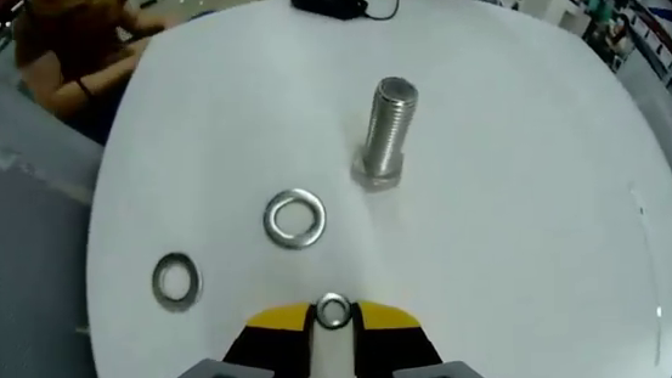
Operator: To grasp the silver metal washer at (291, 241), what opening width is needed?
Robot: 0.035 m, roughly.
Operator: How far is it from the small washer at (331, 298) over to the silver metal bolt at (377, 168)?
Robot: Close to 0.074 m.
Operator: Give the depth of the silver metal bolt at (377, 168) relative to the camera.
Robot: That's 0.141 m.
